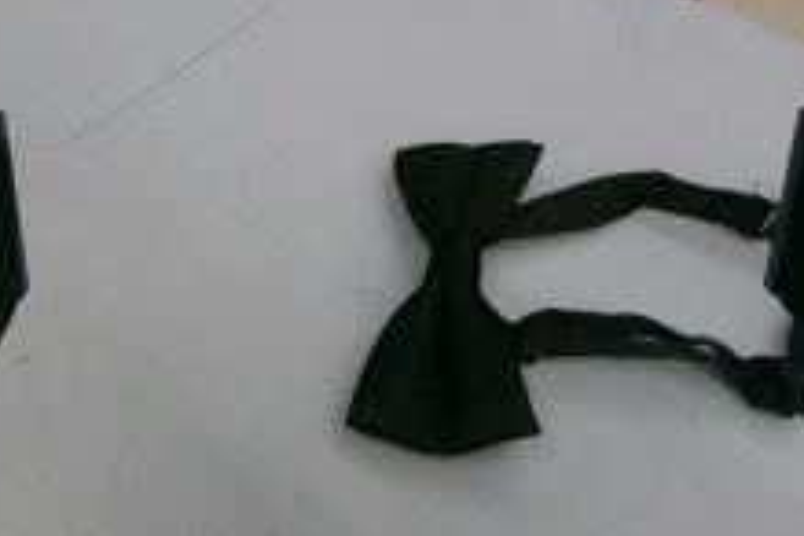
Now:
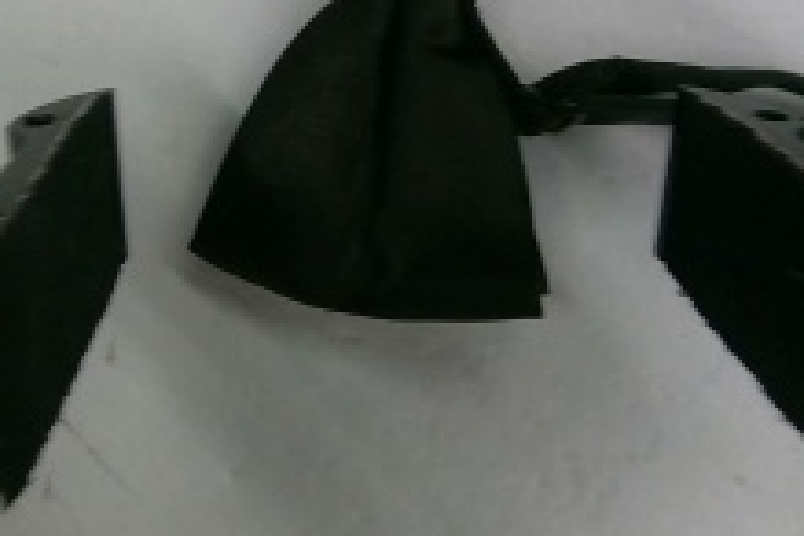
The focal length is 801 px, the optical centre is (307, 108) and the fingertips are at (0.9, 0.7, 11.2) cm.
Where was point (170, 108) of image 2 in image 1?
[325, 358]
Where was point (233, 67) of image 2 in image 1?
[358, 337]
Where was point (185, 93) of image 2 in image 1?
[333, 350]
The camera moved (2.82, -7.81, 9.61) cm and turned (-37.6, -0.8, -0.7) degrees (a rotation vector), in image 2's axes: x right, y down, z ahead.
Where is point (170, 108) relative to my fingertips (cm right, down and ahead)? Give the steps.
In image 1: (325, 358)
Lens distortion: small
With the camera's turn undone = (325, 358) rotated by (37.6, 0.8, 0.7) degrees = (337, -187)
Parallax in y = -187 − 108 = -295 px
Pixels from centre = -187 − 108 = -295 px
Depth = (focal length × move down − pixels from centre × move ahead) ÷ parallax = (801 × (-7.81) − (-295) × 9.61) ÷ (-295) = (-6255.81 − (-2834.95)) ÷ (-295) = -3420.86 ÷ (-295) = 11.6 cm
Right of the camera = (x − centre x) × depth ÷ focal length = (170 − 307) × 11.6 ÷ 801 = -2.0 cm
Down from the camera = (y − centre y) × depth ÷ focal length = (108 − 108) × 11.6 ÷ 801 = 0.0 cm
Offset = (right, down, depth) − fingertips = (-2.0, 0.0, 11.6) − (0.9, 0.7, 11.2) = (-2.9, -0.7, 0.4) cm
Would closing now pinch that exact spot? maybe
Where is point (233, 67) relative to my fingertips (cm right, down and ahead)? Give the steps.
In image 1: (358, 337)
Lens distortion: small
With the camera's turn undone = (358, 337) rotated by (37.6, 0.8, 0.7) degrees = (372, -209)
Parallax in y = -209 − 67 = -276 px
Pixels from centre = -209 − 108 = -317 px
Depth = (focal length × move down − pixels from centre × move ahead) ÷ parallax = (801 × (-7.81) − (-317) × 9.61) ÷ (-276) = (-6255.81 − (-3046.37)) ÷ (-276) = -3209.44 ÷ (-276) = 11.6 cm
Right of the camera = (x − centre x) × depth ÷ focal length = (233 − 307) × 11.6 ÷ 801 = -1.1 cm
Down from the camera = (y − centre y) × depth ÷ focal length = (67 − 108) × 11.6 ÷ 801 = -0.6 cm
Offset = (right, down, depth) − fingertips = (-1.1, -0.6, 11.6) − (0.9, 0.7, 11.2) = (-2.0, -1.3, 0.4) cm
Would closing now pinch that exact spot? maybe
